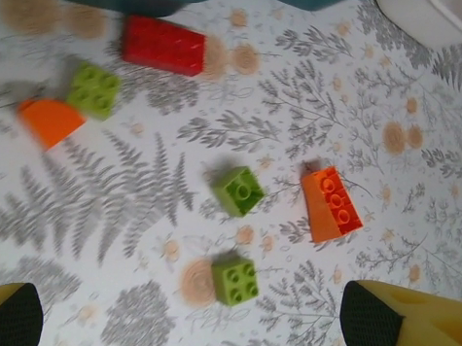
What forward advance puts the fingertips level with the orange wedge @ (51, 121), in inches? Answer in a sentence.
In the pointing direction, the distance still to close between the jaws and the orange wedge @ (51, 121) is 6.3 inches.
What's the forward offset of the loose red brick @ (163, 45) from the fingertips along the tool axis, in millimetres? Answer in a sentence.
The gripper's remaining advance to be level with the loose red brick @ (163, 45) is 233 millimetres.
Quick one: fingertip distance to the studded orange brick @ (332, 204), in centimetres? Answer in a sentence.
The straight-line distance between the gripper tips and the studded orange brick @ (332, 204) is 29.7 centimetres.
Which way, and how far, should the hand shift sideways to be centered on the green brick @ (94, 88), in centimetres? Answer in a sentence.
In the left-right direction, the green brick @ (94, 88) is displaced from the claw by 6.5 centimetres left.
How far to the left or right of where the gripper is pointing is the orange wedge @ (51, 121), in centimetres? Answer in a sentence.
For the fingers to line up with the orange wedge @ (51, 121), the hand should shift 8.7 centimetres left.
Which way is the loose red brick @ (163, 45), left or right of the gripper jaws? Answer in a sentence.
To bring the tool in line with the loose red brick @ (163, 45), nudge it left.
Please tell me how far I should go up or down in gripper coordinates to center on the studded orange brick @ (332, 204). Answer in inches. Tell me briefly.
Move the gripper 4.7 inches down.
